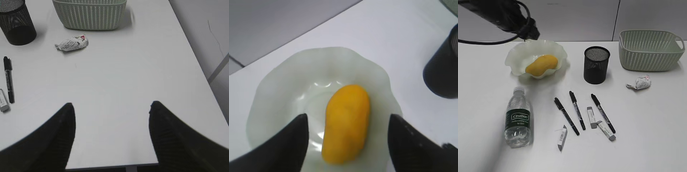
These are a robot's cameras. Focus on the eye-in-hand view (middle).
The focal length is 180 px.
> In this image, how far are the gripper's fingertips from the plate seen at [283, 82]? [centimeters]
19.2 cm
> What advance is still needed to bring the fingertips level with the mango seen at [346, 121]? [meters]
0.100 m
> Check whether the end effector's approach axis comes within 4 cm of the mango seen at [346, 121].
No
